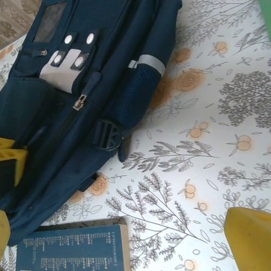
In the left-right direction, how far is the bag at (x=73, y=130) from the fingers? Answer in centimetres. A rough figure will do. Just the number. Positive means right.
-4
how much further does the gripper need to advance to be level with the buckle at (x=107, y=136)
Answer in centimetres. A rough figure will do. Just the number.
15
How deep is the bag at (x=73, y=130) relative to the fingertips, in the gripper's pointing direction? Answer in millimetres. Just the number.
154
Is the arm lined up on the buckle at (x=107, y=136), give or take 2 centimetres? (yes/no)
No.
